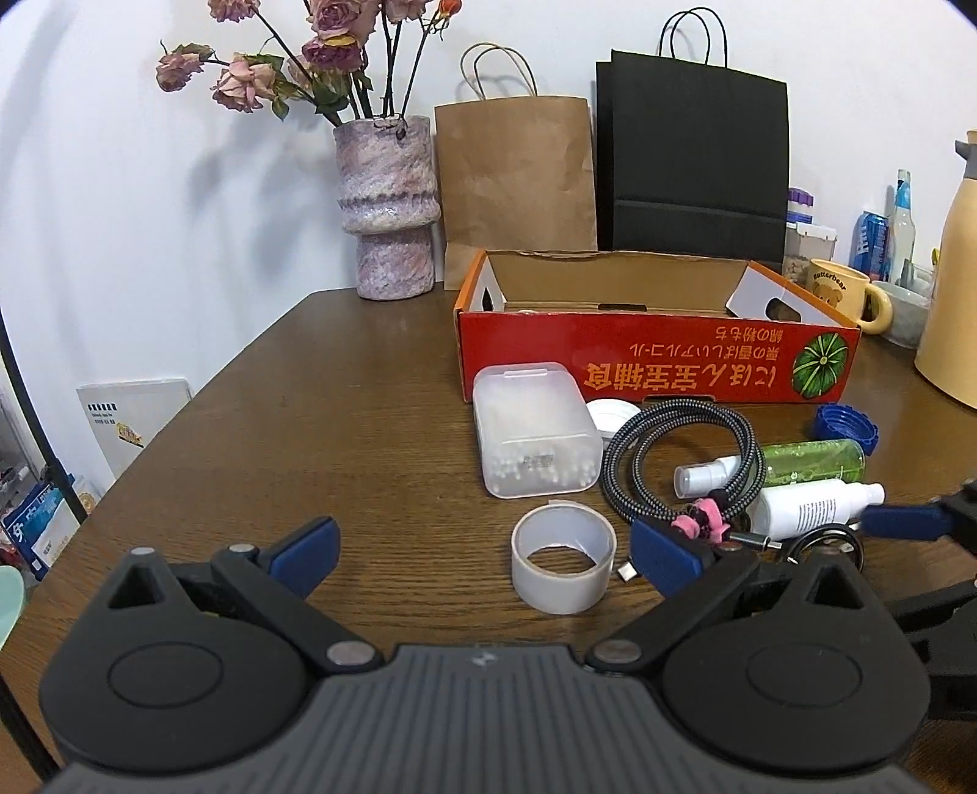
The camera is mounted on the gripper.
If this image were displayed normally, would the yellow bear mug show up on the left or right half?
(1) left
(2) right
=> (2)
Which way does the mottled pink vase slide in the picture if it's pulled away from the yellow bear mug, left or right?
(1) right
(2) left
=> (2)
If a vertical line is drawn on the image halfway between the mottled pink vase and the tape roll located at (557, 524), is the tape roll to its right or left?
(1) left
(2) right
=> (2)
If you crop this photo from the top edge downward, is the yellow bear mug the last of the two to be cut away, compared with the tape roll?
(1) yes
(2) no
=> (2)
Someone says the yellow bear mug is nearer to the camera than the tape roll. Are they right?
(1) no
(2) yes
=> (1)
